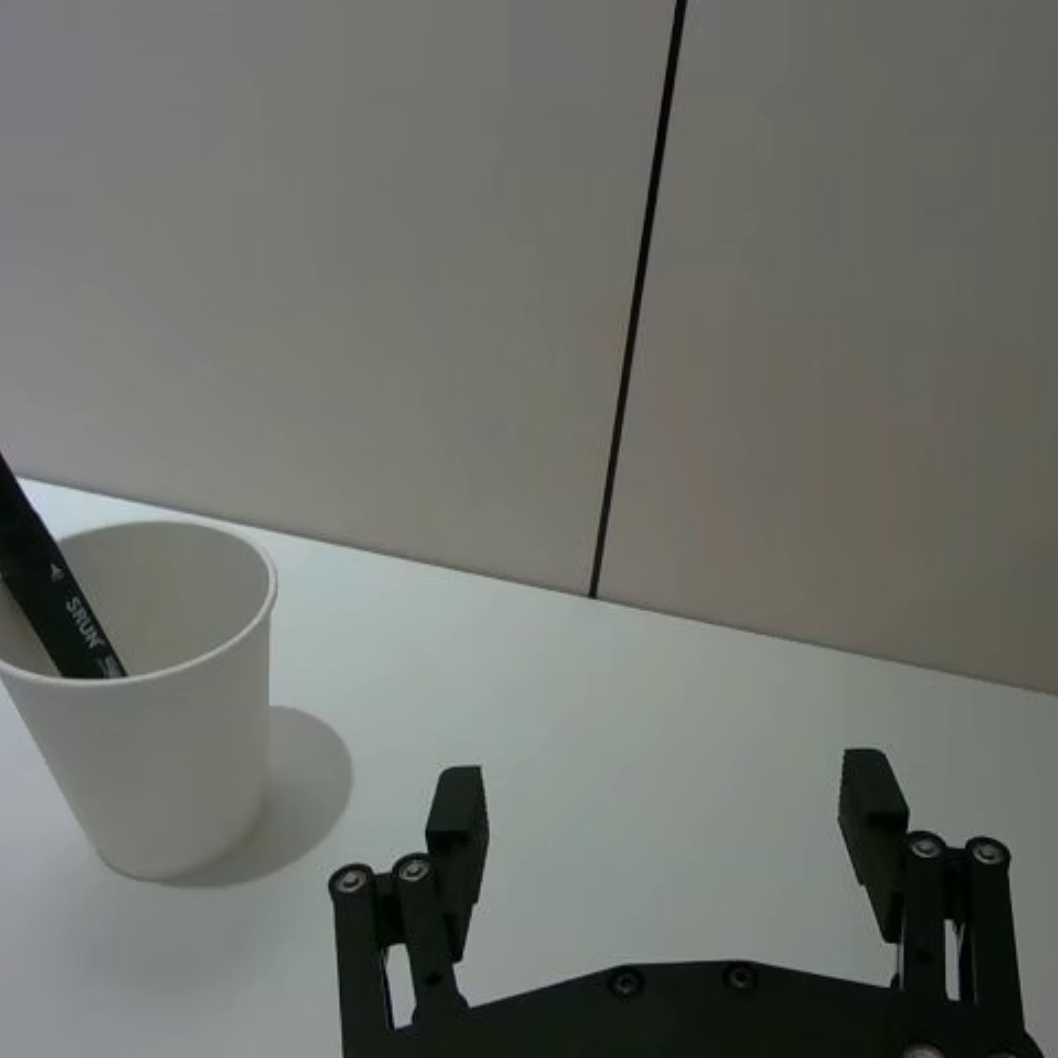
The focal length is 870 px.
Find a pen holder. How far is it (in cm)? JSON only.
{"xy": [155, 750], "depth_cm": 27.7}
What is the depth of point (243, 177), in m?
0.40
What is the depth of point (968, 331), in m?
0.39
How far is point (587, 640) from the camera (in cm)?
47.7
